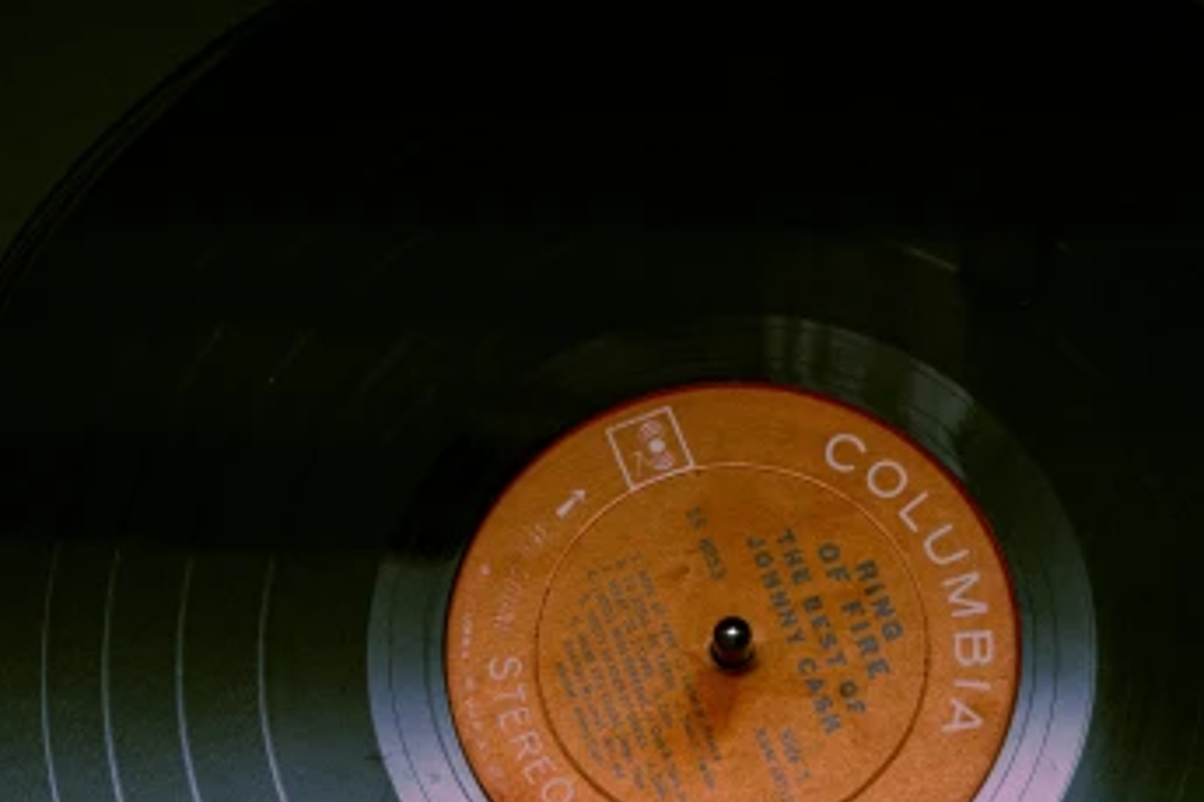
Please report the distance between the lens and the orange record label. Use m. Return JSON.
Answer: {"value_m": 0.863}
